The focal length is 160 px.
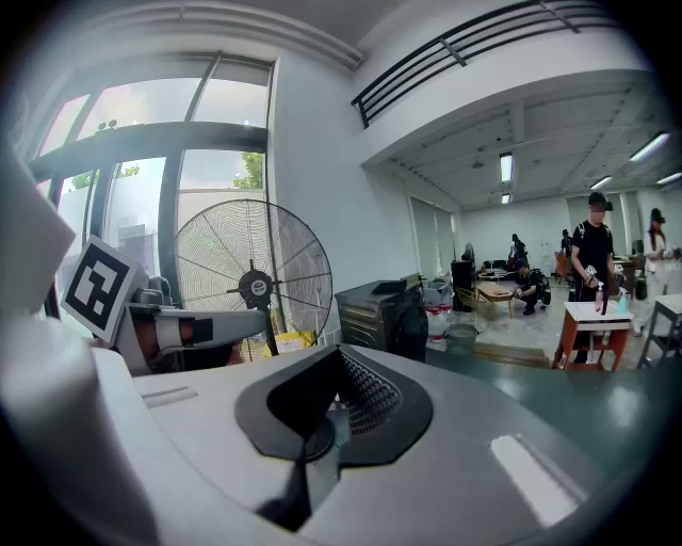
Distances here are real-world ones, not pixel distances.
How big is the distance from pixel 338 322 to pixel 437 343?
3.697ft

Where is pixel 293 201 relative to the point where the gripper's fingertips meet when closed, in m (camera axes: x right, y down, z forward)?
(-0.433, -0.659, 1.270)

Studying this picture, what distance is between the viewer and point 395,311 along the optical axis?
1.007 m

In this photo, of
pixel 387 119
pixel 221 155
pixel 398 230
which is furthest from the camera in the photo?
pixel 398 230

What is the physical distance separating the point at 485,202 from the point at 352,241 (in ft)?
18.328

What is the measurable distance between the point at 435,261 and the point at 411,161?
2.424 m

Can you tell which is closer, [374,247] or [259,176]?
[259,176]

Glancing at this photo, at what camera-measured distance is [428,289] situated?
85.84 inches

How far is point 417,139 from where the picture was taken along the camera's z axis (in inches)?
55.20

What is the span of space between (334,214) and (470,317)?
9.876 ft

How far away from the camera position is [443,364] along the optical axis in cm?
126.7

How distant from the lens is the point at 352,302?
1.137 m

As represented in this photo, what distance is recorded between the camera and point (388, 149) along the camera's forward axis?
1620mm

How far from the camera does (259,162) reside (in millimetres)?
1486

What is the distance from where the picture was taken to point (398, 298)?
1.023 meters

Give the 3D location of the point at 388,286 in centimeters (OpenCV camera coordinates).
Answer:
(37.0, 14.9, 125.2)

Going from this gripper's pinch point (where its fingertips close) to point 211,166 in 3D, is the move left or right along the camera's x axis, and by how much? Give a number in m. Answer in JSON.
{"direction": "left", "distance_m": 1.281}

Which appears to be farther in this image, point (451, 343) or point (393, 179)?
point (393, 179)

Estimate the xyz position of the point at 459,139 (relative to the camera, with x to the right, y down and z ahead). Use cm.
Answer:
(160.7, -175.1, 154.9)

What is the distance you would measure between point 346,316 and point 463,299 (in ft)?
7.415

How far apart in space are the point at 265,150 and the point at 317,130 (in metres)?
0.630

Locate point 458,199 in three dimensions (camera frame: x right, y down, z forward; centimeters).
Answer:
(366.9, -212.4, 420.6)

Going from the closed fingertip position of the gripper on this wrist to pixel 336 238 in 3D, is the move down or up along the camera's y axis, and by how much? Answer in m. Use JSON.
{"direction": "up", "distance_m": 0.357}

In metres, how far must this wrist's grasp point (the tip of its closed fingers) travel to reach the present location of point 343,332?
1.280

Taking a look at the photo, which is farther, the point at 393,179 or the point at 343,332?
the point at 393,179

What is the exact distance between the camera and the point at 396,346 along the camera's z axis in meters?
0.991

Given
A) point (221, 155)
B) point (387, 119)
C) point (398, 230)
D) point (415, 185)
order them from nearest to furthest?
point (221, 155)
point (387, 119)
point (398, 230)
point (415, 185)
